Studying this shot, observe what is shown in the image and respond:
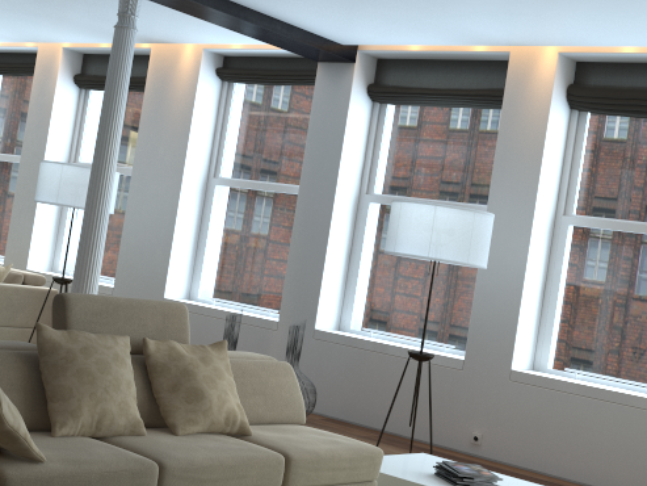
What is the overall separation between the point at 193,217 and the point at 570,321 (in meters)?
3.88

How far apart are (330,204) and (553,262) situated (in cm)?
195

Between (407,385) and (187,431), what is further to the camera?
(407,385)

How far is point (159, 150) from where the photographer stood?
1092cm

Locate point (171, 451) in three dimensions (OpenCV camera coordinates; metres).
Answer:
(-0.63, 0.86, 4.81)

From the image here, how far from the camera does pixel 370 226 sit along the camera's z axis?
32.0 feet

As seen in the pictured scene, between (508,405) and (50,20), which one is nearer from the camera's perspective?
(508,405)

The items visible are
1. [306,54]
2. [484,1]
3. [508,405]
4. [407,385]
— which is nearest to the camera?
[484,1]

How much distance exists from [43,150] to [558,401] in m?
6.25

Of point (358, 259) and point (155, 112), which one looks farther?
point (155, 112)

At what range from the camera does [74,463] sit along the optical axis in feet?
14.2

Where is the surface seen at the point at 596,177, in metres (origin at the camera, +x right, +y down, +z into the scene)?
(2.01, -0.48, 8.59)

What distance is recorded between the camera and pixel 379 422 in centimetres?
909

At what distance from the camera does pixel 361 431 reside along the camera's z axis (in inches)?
351

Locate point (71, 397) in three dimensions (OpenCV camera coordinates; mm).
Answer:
(-1033, 631, 4763)

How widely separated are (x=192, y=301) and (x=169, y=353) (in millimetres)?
5439

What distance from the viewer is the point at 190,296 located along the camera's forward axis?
35.8 ft

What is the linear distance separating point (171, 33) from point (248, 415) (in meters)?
5.19

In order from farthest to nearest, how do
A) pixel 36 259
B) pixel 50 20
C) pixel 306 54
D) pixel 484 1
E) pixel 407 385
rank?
pixel 36 259, pixel 50 20, pixel 306 54, pixel 407 385, pixel 484 1

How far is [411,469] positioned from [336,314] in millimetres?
3403

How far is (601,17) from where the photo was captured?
23.7 ft

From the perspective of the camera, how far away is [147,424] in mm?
5253

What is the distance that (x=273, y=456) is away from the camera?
5180 mm
